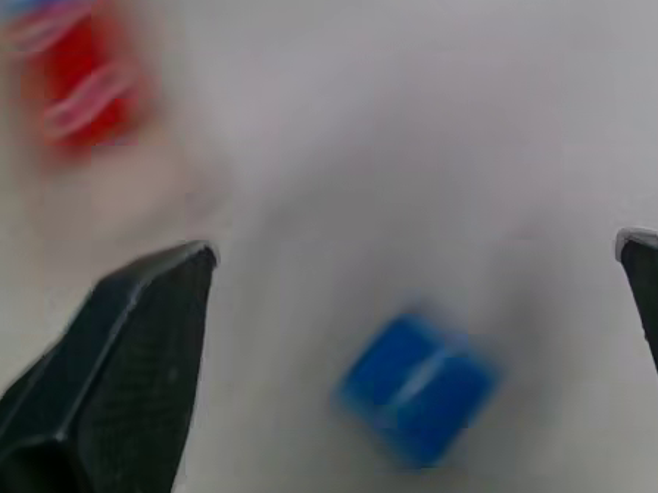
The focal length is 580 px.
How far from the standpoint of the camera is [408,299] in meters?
0.15

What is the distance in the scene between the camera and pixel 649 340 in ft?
0.29

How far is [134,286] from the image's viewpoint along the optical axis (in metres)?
0.07

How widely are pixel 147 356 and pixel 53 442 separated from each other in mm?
17

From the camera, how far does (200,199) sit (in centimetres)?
16.7

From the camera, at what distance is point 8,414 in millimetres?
60

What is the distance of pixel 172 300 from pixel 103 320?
0.01 metres

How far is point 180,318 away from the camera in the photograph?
85 mm

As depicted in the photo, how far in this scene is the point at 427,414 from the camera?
128 mm

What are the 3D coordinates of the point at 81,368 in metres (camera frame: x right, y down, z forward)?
(-0.026, 0.013, 0.063)

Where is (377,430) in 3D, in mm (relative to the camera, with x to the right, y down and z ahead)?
(11, 41, 130)

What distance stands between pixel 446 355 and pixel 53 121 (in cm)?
13.7

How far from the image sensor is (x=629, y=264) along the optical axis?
0.10 metres

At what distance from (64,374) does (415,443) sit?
82mm

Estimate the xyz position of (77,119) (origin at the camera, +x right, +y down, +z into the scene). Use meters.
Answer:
(-0.077, -0.039, 0.180)

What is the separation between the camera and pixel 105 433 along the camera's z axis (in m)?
0.06

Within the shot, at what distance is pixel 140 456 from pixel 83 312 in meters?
0.02
